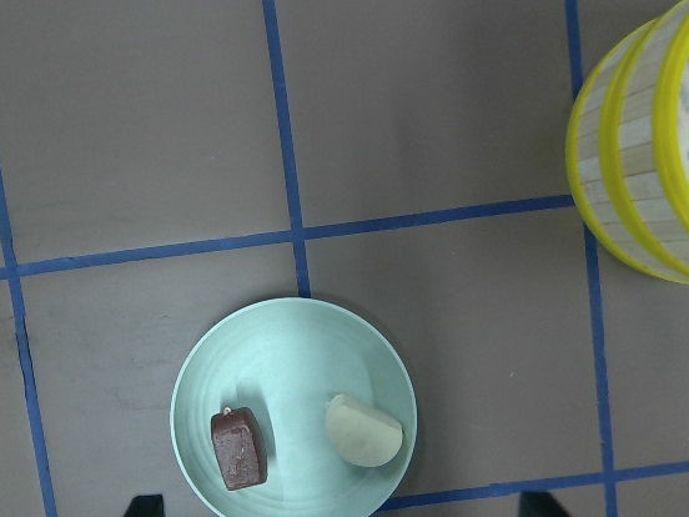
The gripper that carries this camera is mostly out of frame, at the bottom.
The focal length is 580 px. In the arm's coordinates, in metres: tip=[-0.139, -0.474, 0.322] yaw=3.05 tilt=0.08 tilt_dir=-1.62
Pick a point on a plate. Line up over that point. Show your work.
Plate: at (280, 357)
Where the gripper would land: (312, 356)
Offset right in the picture ≈ -0.028 m
Offset up in the picture ≈ -0.001 m
Picture right, in the arm's axes = (cos(yaw), sin(yaw)) = (cos(3.05), sin(3.05)) = (-0.996, 0.091)
Picture up, in the arm's axes = (-sin(yaw), cos(yaw)) = (-0.091, -0.996)
Move = offset right · picture right + offset up · picture up = -0.028 · (-0.996, 0.091) + (-0.001) · (-0.091, -0.996) = (0.028, -0.002) m
Target = tip + move = (-0.139, -0.474) + (0.028, -0.002) = (-0.111, -0.476) m
Length of the move = √(0.028² + (-0.002)²) = 0.028 m
Lined up before moving (within 0.02 m)? 0.028 ≥ 0.02, so no
